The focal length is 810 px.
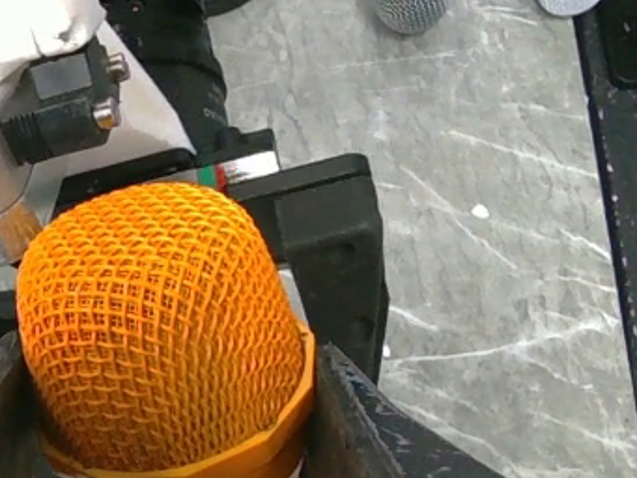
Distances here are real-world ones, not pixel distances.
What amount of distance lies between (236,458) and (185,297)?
26 mm

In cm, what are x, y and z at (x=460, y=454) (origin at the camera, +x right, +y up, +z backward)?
(1.6, -2.5, -9.6)

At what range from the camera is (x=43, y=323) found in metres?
0.12

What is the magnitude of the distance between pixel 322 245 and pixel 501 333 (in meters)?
0.33

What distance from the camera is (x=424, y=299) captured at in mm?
488

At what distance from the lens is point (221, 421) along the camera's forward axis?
4.69 inches

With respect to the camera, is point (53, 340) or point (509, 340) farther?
point (509, 340)

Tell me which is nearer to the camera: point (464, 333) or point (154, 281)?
point (154, 281)

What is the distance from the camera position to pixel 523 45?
56.0 cm

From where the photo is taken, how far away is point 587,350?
476 mm

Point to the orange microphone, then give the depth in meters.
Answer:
(165, 325), 0.115 meters

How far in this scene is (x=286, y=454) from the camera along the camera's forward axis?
130mm

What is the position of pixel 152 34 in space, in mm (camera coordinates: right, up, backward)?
(-45, 54, -212)

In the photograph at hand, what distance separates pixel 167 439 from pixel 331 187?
73 mm

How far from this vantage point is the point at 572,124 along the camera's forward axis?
535 mm

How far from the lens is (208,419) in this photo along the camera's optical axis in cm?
11.8

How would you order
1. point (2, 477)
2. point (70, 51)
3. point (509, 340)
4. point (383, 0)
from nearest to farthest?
point (2, 477)
point (70, 51)
point (509, 340)
point (383, 0)

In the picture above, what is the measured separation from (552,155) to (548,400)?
15.5 centimetres
